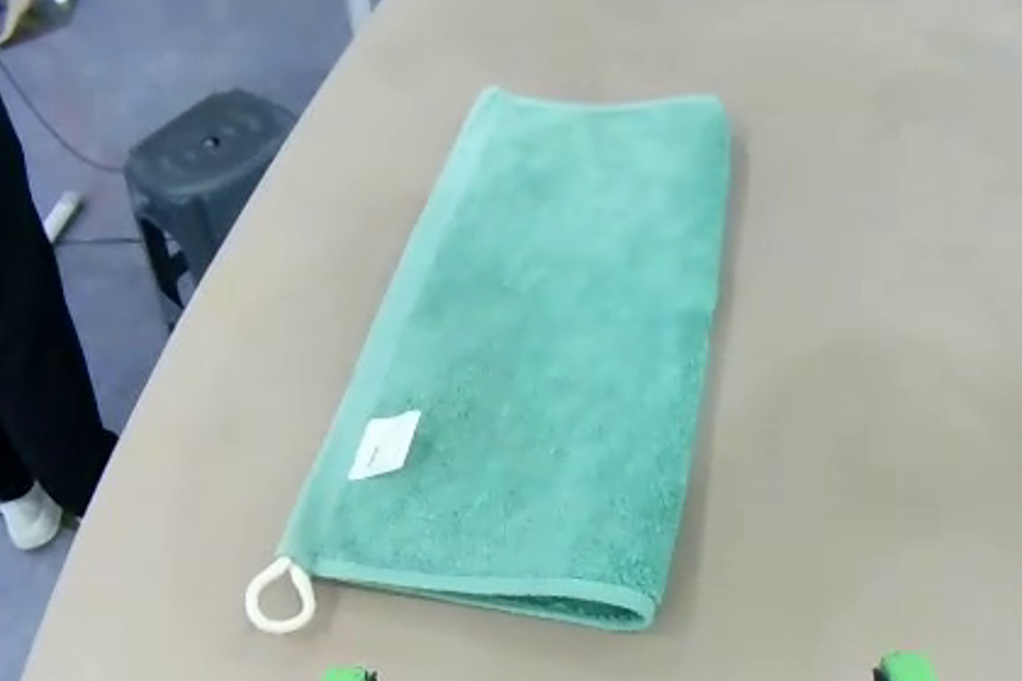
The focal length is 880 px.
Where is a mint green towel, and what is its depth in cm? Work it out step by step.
Pixel: (543, 317)
Edges: (365, 344), (699, 397)
Apparent size = sqrt((699 - 365)^2 + (397 - 344)^2) = 338 px
Real size: about 16.8 cm
Depth = focal length * real size / apparent size = 880 * 16.8 / 338 = 43.7 cm
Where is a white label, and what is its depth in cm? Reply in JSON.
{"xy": [388, 439], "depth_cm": 39.2}
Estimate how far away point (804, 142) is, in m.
0.543
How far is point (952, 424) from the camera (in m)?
0.415
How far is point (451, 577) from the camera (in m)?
0.354
